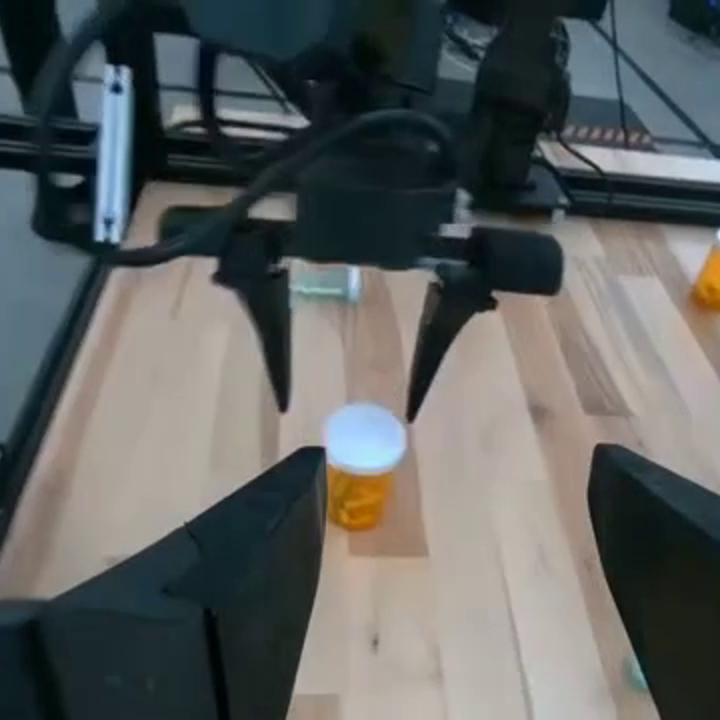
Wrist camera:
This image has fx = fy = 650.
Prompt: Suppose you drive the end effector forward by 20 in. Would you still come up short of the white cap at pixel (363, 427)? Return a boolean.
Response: false

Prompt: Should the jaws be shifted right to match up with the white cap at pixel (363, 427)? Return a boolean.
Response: false

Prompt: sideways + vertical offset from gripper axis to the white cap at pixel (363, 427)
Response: 1.3 in left, 4.0 in down

